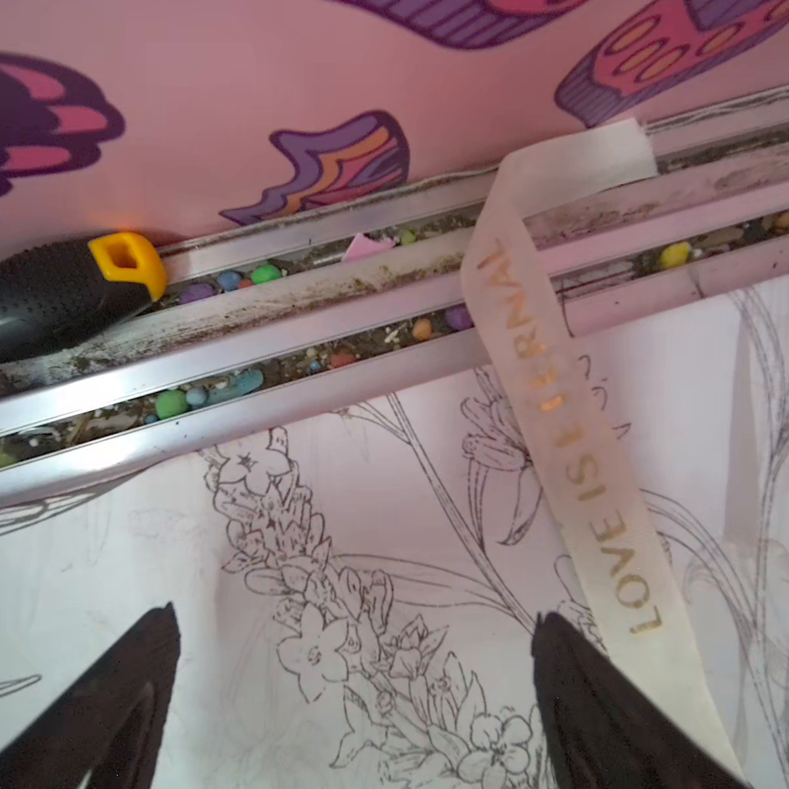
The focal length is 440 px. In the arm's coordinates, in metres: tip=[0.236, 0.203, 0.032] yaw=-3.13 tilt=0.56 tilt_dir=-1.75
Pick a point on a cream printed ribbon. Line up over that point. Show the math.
Cream printed ribbon: pixel (586, 492)
Spot straight below the gripper: (337, 594)
Offset right in the picture ≈ 0.073 m
Offset up in the picture ≈ 0.025 m
Picture right, in the arm's axes = (cos(yaw), sin(yaw)) = (cos(-3.13), sin(-3.13)) = (-1.000, -0.012)
Picture up, in the arm's axes = (-sin(yaw), cos(yaw)) = (0.012, -1.000)
Move = offset right · picture right + offset up · picture up = 0.073 · (-1.000, -0.012) + 0.025 · (0.012, -1.000) = (-0.073, -0.026) m
Target = tip + move = (0.236, 0.203) + (-0.073, -0.026) = (0.163, 0.177) m
Distance to move = √((-0.073)² + (-0.026)²) = 0.077 m
Lined up before moving (within 0.02 m)? 0.077 ≥ 0.02, so no
